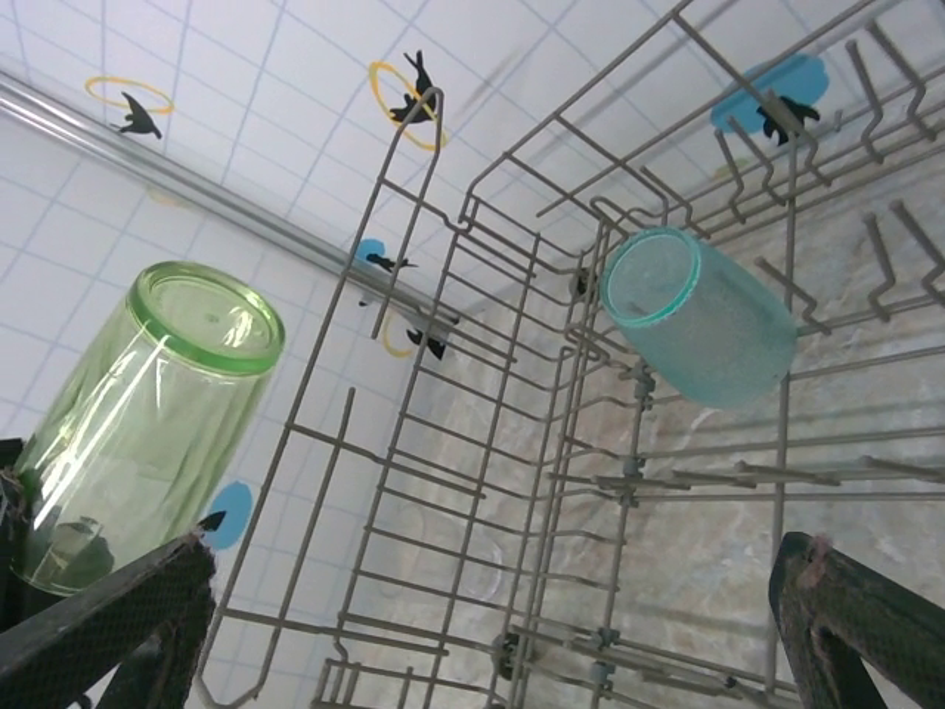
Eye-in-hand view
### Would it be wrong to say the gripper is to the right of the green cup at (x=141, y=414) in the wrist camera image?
no

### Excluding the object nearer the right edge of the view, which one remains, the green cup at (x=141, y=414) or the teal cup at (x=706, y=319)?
the green cup

